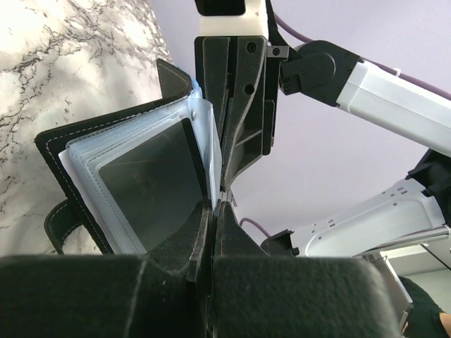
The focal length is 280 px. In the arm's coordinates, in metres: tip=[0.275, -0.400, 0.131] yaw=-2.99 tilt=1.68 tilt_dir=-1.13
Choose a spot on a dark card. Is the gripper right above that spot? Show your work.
Dark card: pixel (156, 182)
Where the gripper would land: (41, 257)
Offset right in the picture ≈ -0.021 m (measured parallel to the ground, though from here the point appears right of the landing spot)
Offset up in the picture ≈ 0.009 m
Picture right, in the arm's axes = (cos(yaw), sin(yaw)) = (cos(-2.99), sin(-2.99)) = (-0.989, -0.151)
Picture up, in the arm's axes = (-sin(yaw), cos(yaw)) = (0.151, -0.989)
Move = offset right × picture right + offset up × picture up = -0.021 × (-0.989, -0.151) + 0.009 × (0.151, -0.989) = (0.022, -0.006) m
Goal = tip + move = (0.275, -0.400) + (0.022, -0.006) = (0.297, -0.406) m
Length of the move = √(0.022² + (-0.006)²) = 0.023 m
Lined up (within 0.02 m)? 0.023 ≥ 0.02, so no
